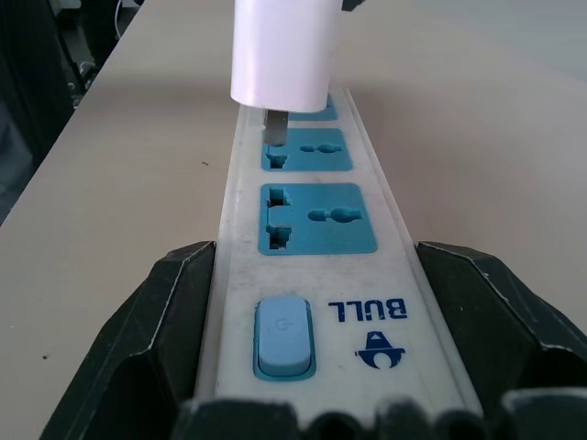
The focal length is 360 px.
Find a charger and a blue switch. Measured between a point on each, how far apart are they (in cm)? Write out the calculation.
Charger: pixel (280, 50), depth ≈ 8.4 cm
Blue switch: pixel (283, 336), depth ≈ 7.4 cm
Gap across the image ≈ 6.3 cm
Depth gap = 8.4 − 7.4 = 1.0 cm
Straight-line distance = √(gap across the image² + depth gap²) = √(6.3² + 1.0²) = 6.4 cm
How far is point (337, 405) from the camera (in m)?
0.068
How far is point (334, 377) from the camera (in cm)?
7.1
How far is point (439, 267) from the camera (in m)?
0.087
